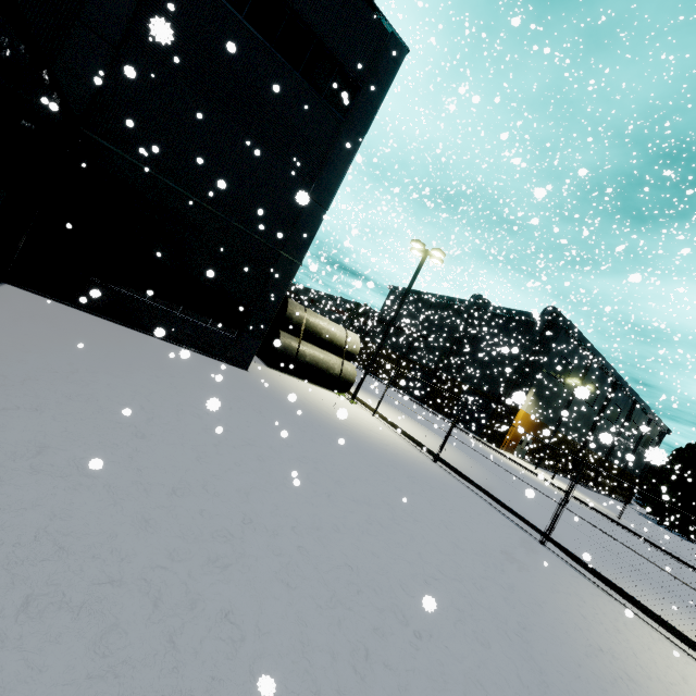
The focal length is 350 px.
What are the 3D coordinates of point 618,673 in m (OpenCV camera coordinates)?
(4.69, 5.65, 6.04)

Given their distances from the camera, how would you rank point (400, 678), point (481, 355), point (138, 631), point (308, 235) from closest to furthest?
point (138, 631)
point (400, 678)
point (481, 355)
point (308, 235)

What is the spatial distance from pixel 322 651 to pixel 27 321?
9530 millimetres

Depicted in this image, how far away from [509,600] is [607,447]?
2433 inches

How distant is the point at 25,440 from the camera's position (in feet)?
14.6

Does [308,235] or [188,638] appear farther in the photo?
[308,235]

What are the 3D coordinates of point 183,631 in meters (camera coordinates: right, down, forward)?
(-1.48, 2.54, 3.12)

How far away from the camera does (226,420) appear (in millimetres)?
8414

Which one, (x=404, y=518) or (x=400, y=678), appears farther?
(x=404, y=518)

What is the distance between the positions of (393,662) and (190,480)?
3601 millimetres

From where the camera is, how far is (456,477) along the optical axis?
14.4 metres

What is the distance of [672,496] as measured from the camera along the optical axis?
173ft

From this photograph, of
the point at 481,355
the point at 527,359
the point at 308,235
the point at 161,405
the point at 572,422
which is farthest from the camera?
the point at 572,422

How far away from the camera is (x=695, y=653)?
29.4 ft

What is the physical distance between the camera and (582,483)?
52.8m

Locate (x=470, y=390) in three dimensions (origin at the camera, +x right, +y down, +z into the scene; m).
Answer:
(15.34, 5.38, 43.62)

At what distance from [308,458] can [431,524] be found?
3.36 m

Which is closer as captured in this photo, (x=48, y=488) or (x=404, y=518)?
(x=48, y=488)

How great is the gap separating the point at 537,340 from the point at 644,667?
122 feet

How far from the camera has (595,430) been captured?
49188 millimetres

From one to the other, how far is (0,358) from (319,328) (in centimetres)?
1468

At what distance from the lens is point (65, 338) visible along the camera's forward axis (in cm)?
841

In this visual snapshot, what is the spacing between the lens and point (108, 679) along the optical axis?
2.54 m
